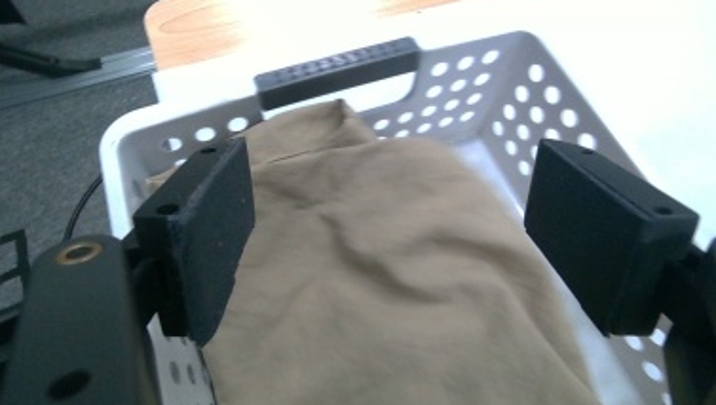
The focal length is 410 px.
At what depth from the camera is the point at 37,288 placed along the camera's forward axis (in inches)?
2.52

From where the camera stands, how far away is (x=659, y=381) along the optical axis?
0.19m

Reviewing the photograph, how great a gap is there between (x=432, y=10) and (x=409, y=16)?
0.066ft

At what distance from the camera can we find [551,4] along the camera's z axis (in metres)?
0.34

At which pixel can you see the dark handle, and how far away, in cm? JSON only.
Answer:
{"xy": [339, 69], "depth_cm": 18.3}

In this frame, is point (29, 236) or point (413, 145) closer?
point (413, 145)

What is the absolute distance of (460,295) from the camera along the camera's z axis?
0.540ft

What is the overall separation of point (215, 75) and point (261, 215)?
0.15m

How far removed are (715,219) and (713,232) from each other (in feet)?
0.04

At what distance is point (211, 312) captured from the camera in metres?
0.08

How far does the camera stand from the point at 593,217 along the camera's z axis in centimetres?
8.5

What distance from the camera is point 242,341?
0.16 m

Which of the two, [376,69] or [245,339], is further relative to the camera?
[376,69]

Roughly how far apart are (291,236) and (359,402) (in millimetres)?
70

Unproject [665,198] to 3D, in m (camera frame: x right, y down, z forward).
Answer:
(0.058, -0.001, 0.077)

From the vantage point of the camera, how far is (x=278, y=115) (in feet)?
0.62

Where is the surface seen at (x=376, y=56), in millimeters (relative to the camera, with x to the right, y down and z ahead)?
(9, -67, 189)

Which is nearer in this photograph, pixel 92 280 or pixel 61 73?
pixel 92 280
